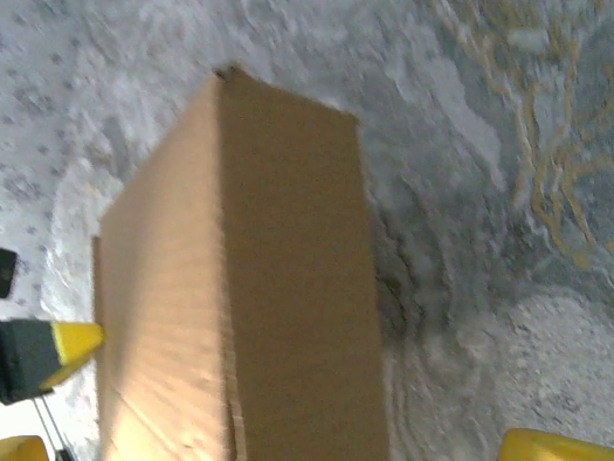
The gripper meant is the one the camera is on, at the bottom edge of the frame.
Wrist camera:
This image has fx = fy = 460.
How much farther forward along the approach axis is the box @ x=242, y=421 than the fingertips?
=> roughly 17 millimetres
